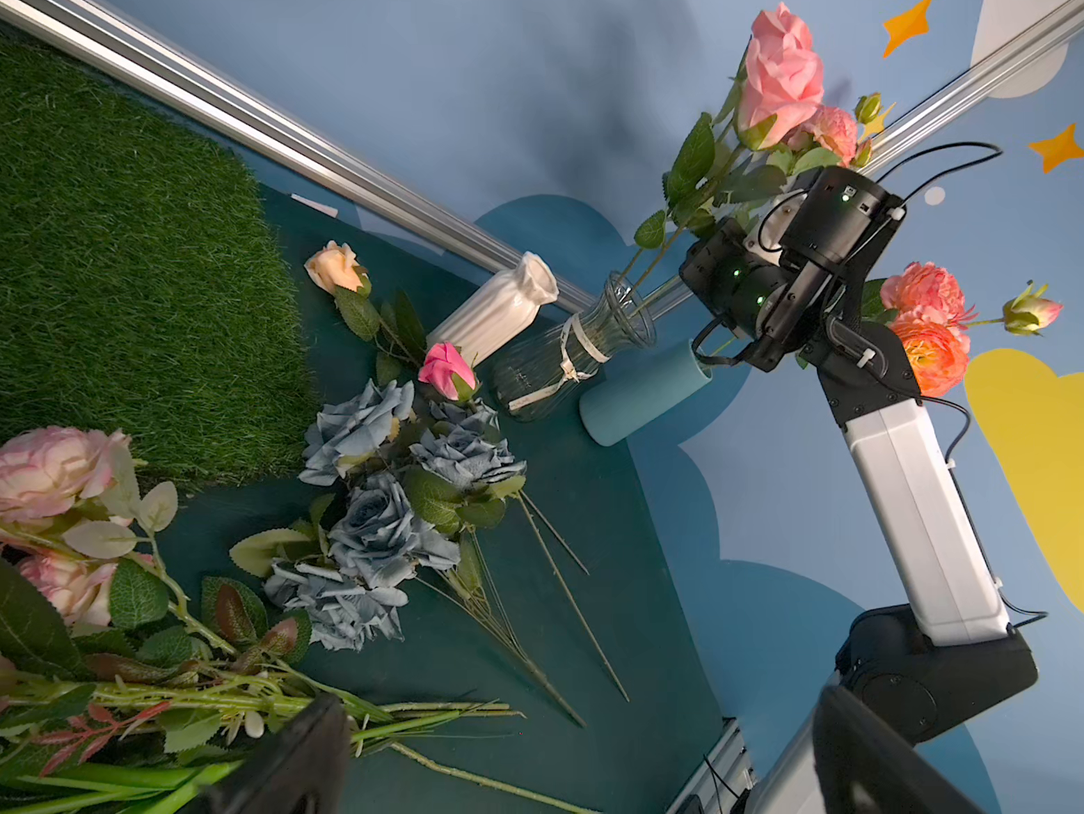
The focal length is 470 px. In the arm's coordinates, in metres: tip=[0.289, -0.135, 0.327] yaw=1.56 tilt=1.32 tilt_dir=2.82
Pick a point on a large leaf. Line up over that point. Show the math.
Large leaf: at (137, 600)
Where the gripper would land: (141, 792)
Offset right in the picture ≈ -0.047 m
Offset up in the picture ≈ 0.072 m
Picture right, in the arm's axes = (cos(yaw), sin(yaw)) = (cos(1.56), sin(1.56)) = (0.011, 1.000)
Picture up, in the arm's axes = (-sin(yaw), cos(yaw)) = (-1.000, 0.011)
Move = offset right × picture right + offset up × picture up = -0.047 × (0.011, 1.000) + 0.072 × (-1.000, 0.011) = (-0.073, -0.046) m
Goal = tip + move = (0.289, -0.135) + (-0.073, -0.046) = (0.216, -0.181) m
Distance to move = √((-0.073)² + (-0.046)²) = 0.086 m
Lined up already (within 0.02 m)? 0.086 ≥ 0.02, so no
